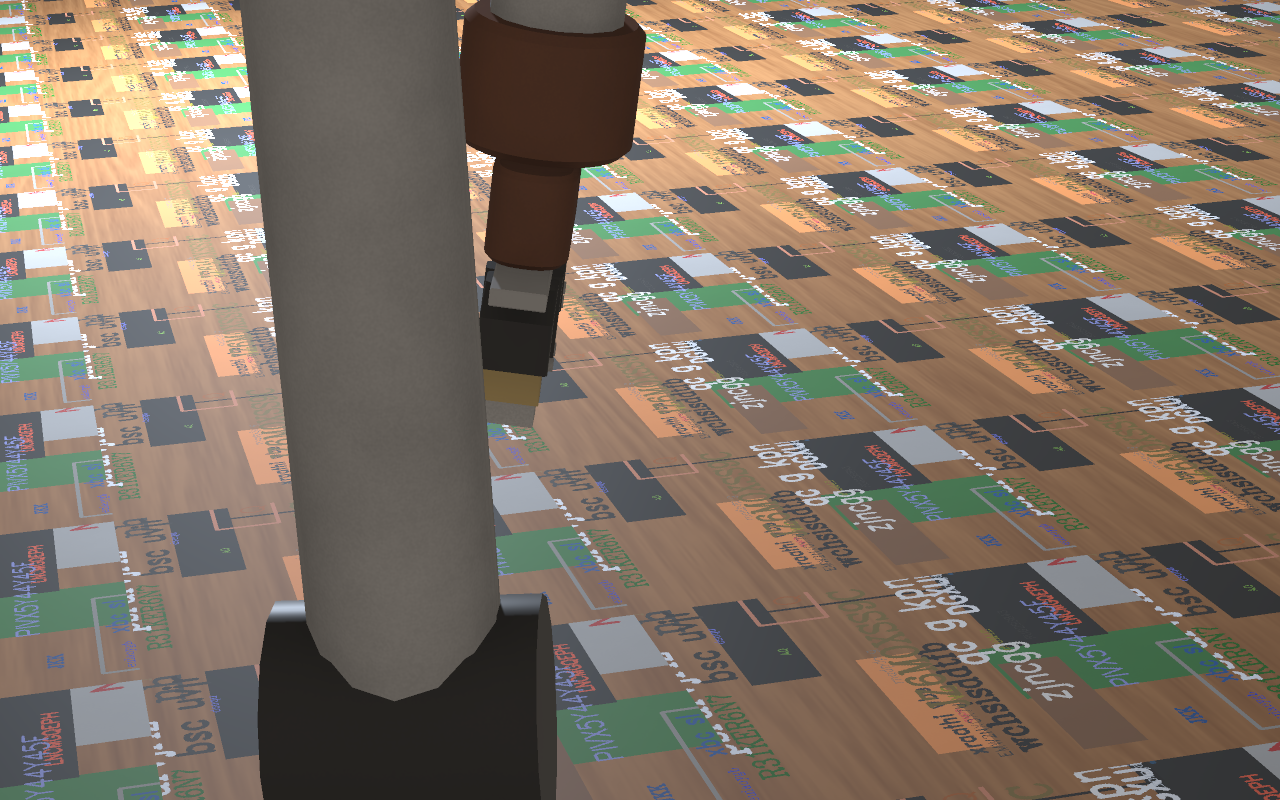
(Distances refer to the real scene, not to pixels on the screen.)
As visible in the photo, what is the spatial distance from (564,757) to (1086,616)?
23.0cm

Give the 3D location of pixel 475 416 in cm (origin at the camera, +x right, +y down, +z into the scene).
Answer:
(-3.6, 0.4, 57.1)

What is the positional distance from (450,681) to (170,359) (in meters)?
0.888

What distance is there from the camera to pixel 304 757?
582mm

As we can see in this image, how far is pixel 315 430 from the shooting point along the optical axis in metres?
0.562

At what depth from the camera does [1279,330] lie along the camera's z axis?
4.590 feet

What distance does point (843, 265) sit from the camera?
1.580 meters

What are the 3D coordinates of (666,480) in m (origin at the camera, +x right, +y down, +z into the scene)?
(0.012, 0.037, 1.200)

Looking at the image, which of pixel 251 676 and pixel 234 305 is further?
pixel 234 305

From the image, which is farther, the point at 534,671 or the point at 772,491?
the point at 772,491

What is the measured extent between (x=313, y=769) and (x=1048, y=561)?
0.551 meters

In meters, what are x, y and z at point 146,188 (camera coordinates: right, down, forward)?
(-0.358, -0.154, 1.893)

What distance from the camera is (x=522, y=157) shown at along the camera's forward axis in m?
0.838

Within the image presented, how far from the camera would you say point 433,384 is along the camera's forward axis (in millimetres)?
557

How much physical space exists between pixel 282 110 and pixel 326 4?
2.6 centimetres

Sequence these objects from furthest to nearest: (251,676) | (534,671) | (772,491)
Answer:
1. (772,491)
2. (251,676)
3. (534,671)

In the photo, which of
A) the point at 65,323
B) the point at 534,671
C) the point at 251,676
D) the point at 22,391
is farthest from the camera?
the point at 65,323

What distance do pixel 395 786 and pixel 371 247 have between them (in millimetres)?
126

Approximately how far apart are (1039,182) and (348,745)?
1267 millimetres

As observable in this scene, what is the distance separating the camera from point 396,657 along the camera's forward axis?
0.578 metres

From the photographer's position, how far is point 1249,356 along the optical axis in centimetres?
135.4

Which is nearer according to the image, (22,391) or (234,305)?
(22,391)

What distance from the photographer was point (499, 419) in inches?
35.06
